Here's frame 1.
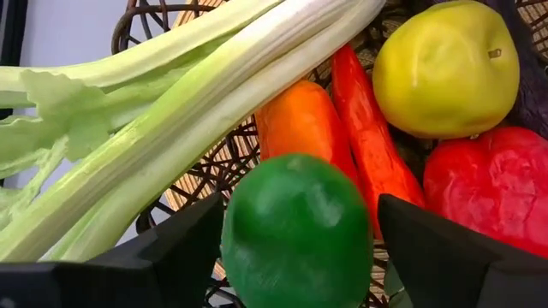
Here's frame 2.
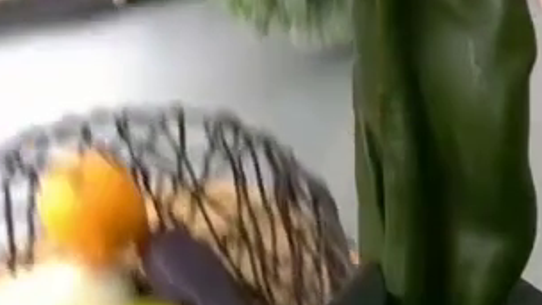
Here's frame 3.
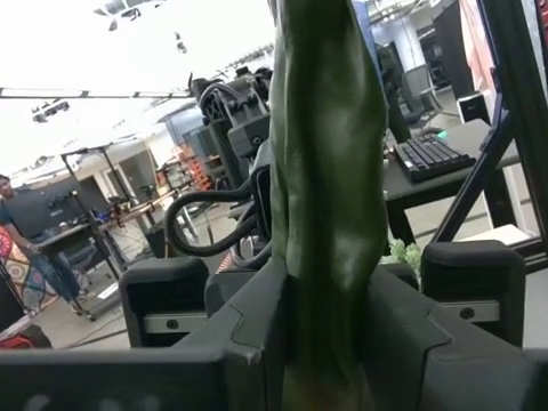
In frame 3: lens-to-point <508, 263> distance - 15.5 centimetres.
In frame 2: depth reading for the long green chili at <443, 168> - 8.5 centimetres.
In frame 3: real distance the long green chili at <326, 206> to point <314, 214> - 0.3 centimetres.
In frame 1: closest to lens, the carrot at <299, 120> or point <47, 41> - The carrot at <299, 120>.
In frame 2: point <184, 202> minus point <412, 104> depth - 31.8 centimetres.
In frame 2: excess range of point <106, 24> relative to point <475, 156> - 57.6 centimetres.
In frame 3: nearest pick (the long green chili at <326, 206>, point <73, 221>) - The long green chili at <326, 206>.
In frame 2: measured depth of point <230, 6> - 49.4 centimetres.
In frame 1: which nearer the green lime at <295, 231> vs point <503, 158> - The green lime at <295, 231>.
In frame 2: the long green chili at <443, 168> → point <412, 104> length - 1.1 centimetres.
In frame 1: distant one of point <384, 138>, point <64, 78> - Point <384, 138>.
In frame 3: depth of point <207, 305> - 16.8 centimetres.
